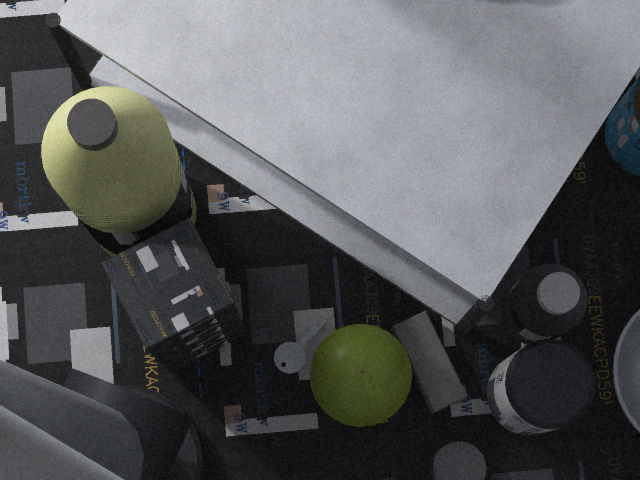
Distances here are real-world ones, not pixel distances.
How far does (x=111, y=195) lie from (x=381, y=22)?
0.799 feet

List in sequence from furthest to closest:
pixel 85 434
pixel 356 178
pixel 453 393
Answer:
1. pixel 453 393
2. pixel 356 178
3. pixel 85 434

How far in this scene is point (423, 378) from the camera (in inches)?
47.73

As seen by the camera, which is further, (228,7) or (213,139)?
(213,139)

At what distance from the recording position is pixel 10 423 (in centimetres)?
51.9

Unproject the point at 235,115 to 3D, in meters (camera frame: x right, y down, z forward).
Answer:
(-0.060, -0.089, 1.099)

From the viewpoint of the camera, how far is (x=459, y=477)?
1202mm

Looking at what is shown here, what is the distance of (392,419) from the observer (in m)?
1.24

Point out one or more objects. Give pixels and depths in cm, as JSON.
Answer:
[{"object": "block", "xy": [429, 362], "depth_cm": 121.4}, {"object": "can", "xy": [541, 387], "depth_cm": 112.1}]

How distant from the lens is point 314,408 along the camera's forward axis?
1.24 meters

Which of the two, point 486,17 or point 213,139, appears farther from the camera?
point 213,139

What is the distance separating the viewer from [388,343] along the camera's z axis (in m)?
1.19

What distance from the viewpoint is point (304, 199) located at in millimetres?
1257

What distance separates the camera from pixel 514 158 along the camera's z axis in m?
1.10

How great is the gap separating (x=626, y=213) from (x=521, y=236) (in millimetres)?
212

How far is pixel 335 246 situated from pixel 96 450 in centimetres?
39.1

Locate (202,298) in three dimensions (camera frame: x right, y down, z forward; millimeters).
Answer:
(-80, 40, 1045)

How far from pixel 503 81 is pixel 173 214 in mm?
259
